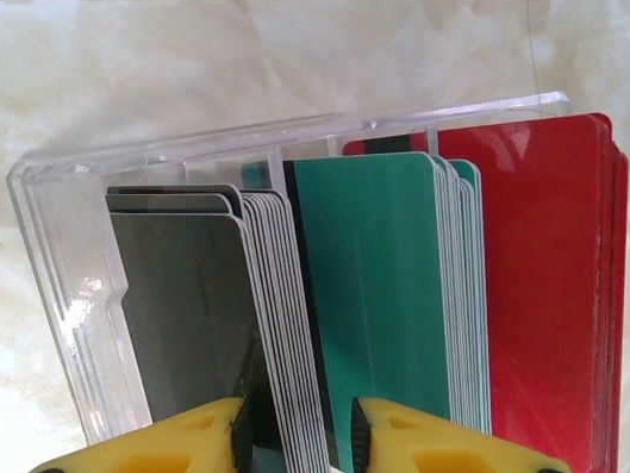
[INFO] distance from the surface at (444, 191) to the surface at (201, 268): 4.9 centimeters.
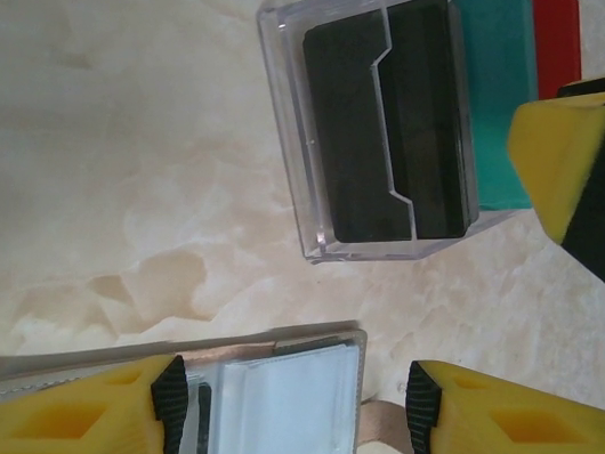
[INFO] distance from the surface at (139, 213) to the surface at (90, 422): 8.7 centimeters.
